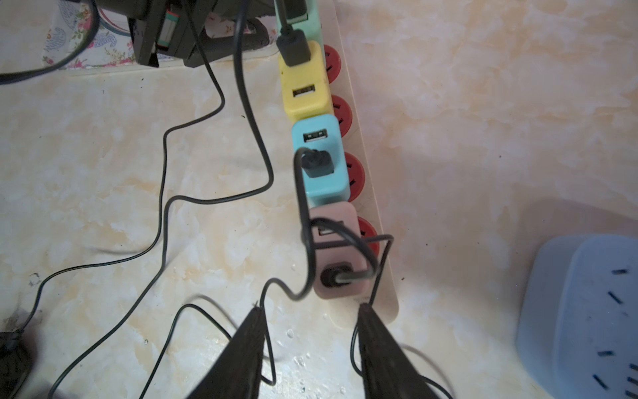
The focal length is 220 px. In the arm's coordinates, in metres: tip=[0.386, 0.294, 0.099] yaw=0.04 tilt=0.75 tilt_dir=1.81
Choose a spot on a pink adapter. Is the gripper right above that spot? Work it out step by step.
Pink adapter: at (337, 252)
Going straight down, the gripper lands at: (326, 297)
Offset right in the picture ~ 0.011 m
Offset up in the picture ~ 0.026 m
Picture right, in the arm's axes = (cos(yaw), sin(yaw)) = (cos(0.04), sin(0.04)) = (0.999, 0.040)
Picture up, in the arm's axes = (-sin(yaw), cos(yaw)) = (-0.040, 0.999)
Move = offset right * picture right + offset up * picture up = 0.011 * (0.999, 0.040) + 0.026 * (-0.040, 0.999) = (0.010, 0.026) m
New position = tip + move = (0.386, 0.294) + (0.010, 0.026) = (0.396, 0.320) m
Distance to move = sqrt(0.010**2 + 0.026**2) = 0.028 m
Lined up (within 0.02 m)? 0.028 >= 0.02, so no
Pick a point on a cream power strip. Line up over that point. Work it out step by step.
Cream power strip: at (387, 303)
Going straight down, the gripper lands at: (326, 297)
Offset right in the picture ~ 0.039 m
Offset up in the picture ~ -0.003 m
Picture right, in the arm's axes = (cos(yaw), sin(yaw)) = (cos(0.04), sin(0.04)) = (0.999, 0.040)
Picture up, in the arm's axes = (-sin(yaw), cos(yaw)) = (-0.040, 0.999)
Move = offset right * picture right + offset up * picture up = 0.039 * (0.999, 0.040) + (-0.003) * (-0.040, 0.999) = (0.039, -0.001) m
New position = tip + move = (0.386, 0.294) + (0.039, -0.001) = (0.425, 0.293) m
Distance to move = sqrt(0.039**2 + (-0.001)**2) = 0.039 m
Lined up before the move (within 0.02 m)? 0.039 >= 0.02, so no
